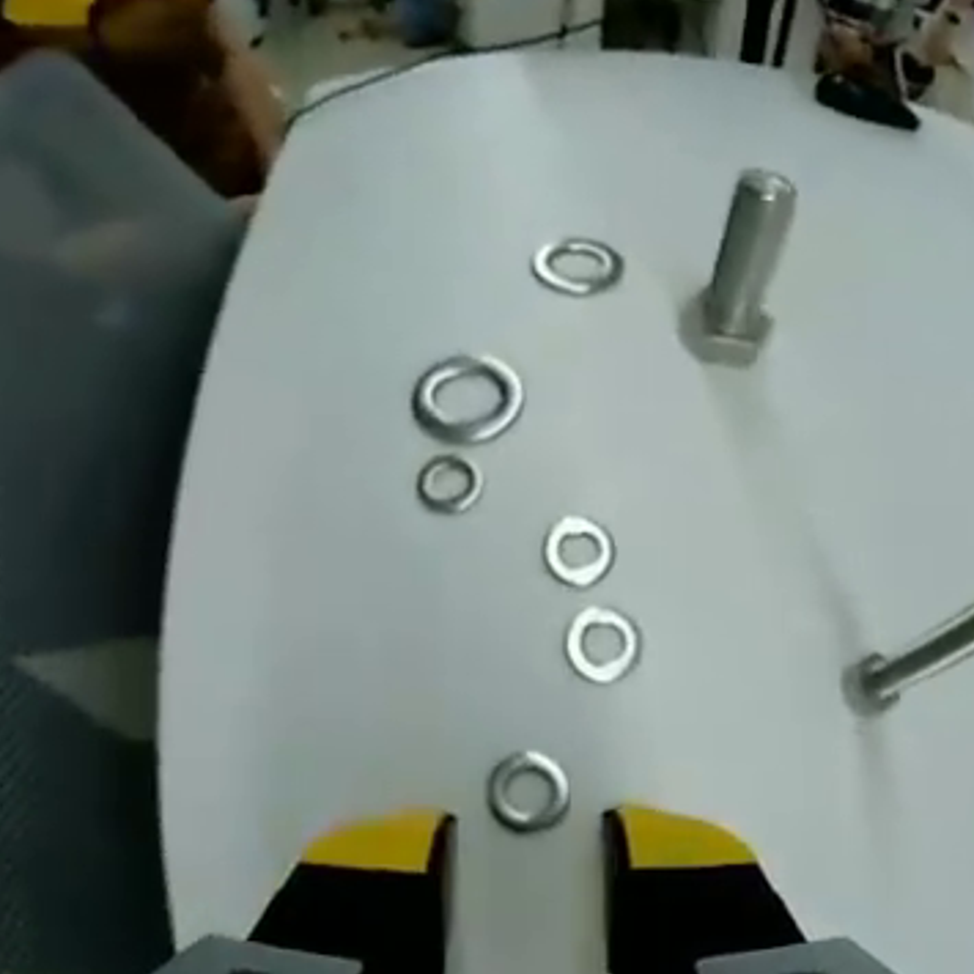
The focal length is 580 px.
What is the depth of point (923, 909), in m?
0.104
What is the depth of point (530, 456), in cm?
17.1
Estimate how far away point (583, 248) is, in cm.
21.5
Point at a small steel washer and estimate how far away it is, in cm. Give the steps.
Position in the image: (528, 764)
Opposite edges: (489, 792), (569, 792)
Size in pixels = 569 - 489 = 80 px
Real size: about 1.9 cm
Distance = focal length * real size / size in pixels = 580 * 1.9 / 80 = 13.8 cm
